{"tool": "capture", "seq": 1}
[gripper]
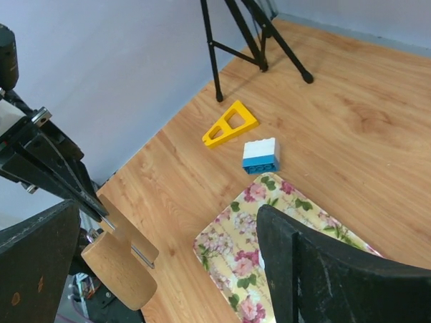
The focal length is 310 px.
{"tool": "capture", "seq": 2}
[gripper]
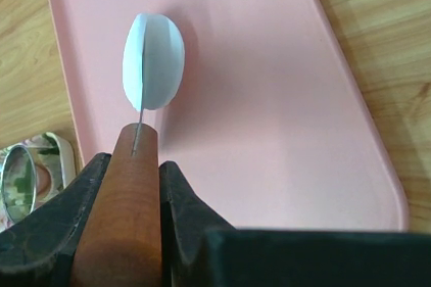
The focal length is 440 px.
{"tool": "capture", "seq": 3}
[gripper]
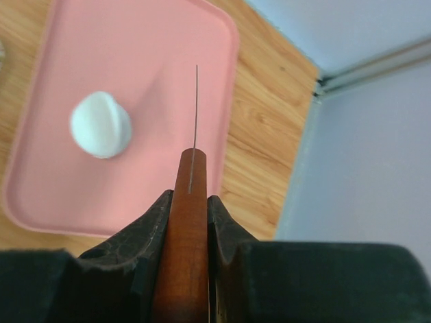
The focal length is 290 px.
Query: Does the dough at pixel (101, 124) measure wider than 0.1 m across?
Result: Nope.
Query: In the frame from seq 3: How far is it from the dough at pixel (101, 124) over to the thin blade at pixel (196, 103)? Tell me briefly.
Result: Somewhere around 0.121 m.
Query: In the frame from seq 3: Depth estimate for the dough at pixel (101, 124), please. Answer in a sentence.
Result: The camera is 0.303 m from the dough at pixel (101, 124).
